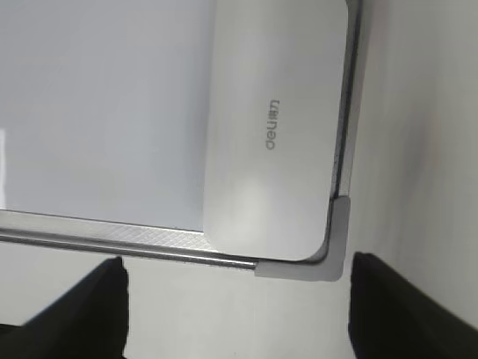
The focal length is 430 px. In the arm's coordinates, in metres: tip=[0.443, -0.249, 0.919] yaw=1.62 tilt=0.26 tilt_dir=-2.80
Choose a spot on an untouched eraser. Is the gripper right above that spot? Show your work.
Untouched eraser: pixel (276, 123)
Going straight down, the gripper lands at: (247, 212)
Gap right in the picture ≈ 0.013 m
Gap up in the picture ≈ 0.043 m
Picture right, in the arm's axes = (cos(yaw), sin(yaw)) = (cos(1.62), sin(1.62)) = (-0.049, 0.999)
Picture up, in the arm's axes = (-sin(yaw), cos(yaw)) = (-0.999, -0.049)
Move = gap right · picture right + gap up · picture up = 0.013 · (-0.049, 0.999) + 0.043 · (-0.999, -0.049) = (-0.044, 0.011) m
New position = tip + move = (0.443, -0.249) + (-0.044, 0.011) = (0.399, -0.238) m
Length of the move = √((-0.044)² + 0.011²) = 0.045 m
Lined up (within 0.02 m)? 0.045 ≥ 0.02, so no
